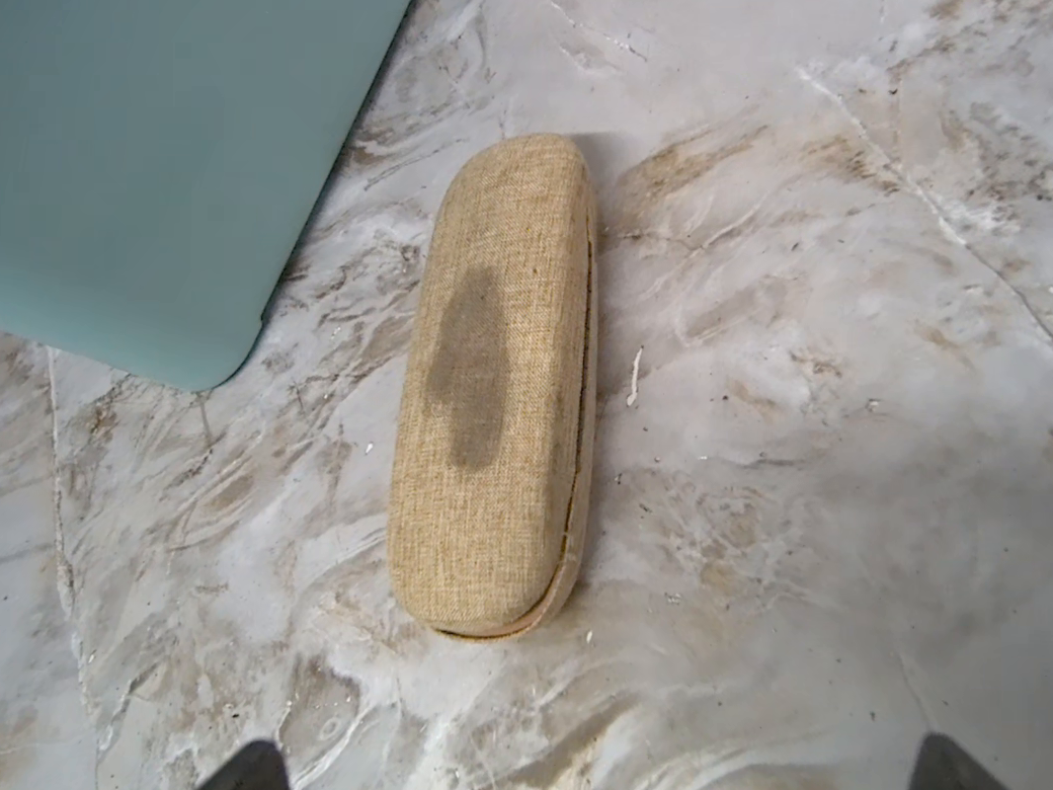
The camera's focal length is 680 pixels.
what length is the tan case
155 mm

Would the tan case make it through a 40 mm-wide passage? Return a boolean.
false

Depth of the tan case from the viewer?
202 mm

